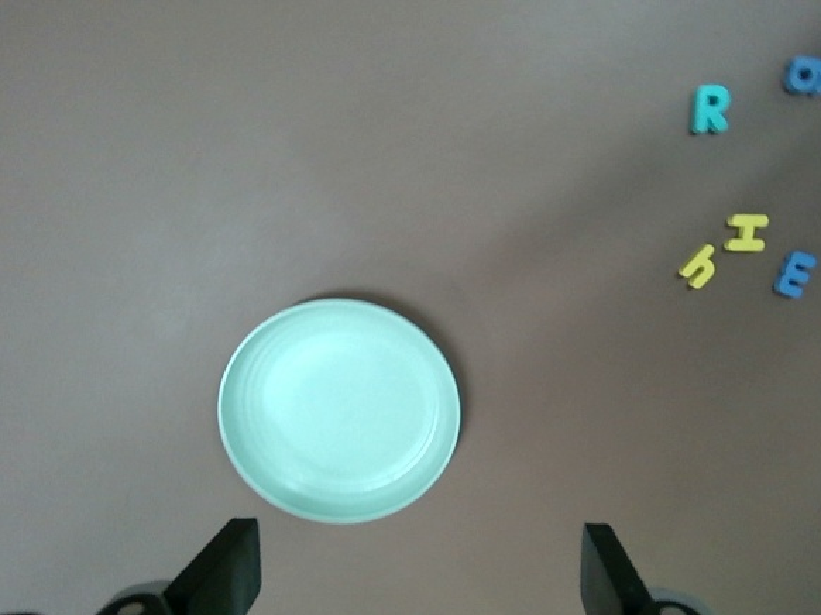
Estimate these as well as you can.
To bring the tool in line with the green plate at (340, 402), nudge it left.
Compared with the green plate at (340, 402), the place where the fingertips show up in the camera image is lower.
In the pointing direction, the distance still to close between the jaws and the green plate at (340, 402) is 31.1 centimeters.
